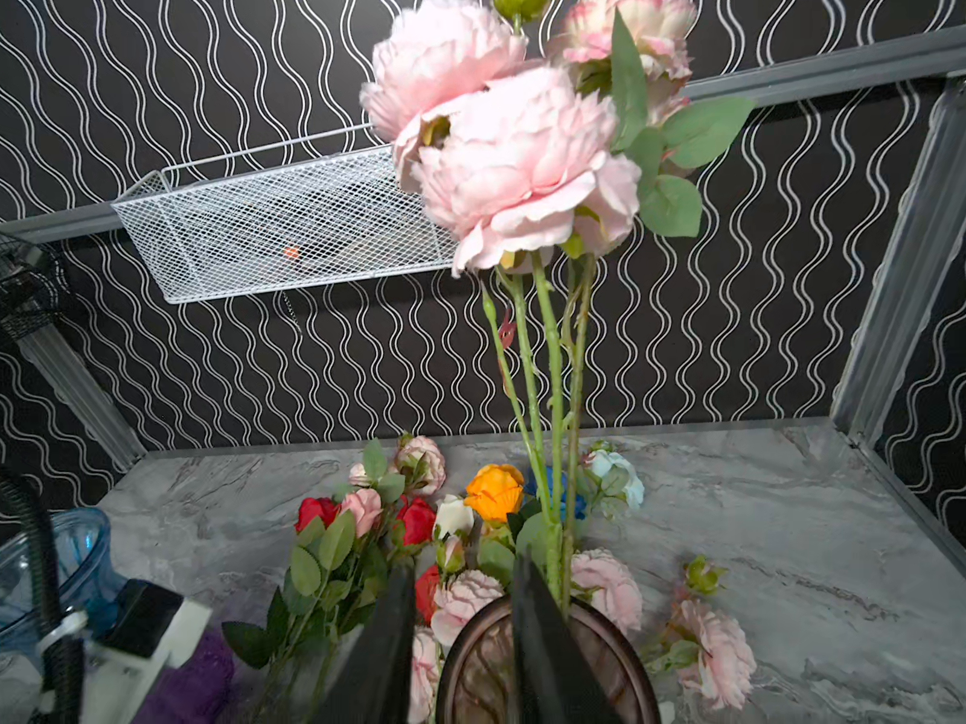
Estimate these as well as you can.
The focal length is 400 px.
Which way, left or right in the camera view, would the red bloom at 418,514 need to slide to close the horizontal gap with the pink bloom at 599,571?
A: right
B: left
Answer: A
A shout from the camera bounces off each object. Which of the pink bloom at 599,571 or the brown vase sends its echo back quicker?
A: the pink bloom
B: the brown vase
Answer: B
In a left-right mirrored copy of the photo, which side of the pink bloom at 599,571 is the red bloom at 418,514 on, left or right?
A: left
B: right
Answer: B
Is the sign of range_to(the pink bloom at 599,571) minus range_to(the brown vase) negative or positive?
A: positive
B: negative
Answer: A
